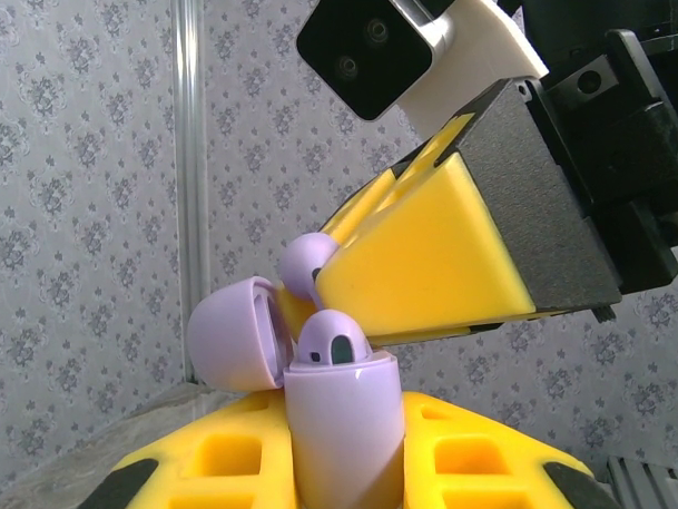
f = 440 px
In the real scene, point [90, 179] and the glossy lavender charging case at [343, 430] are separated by 28 inches, point to point.
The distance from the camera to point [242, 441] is 3 inches.
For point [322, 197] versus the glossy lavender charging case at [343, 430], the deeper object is point [322, 197].
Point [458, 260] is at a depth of 3 inches.
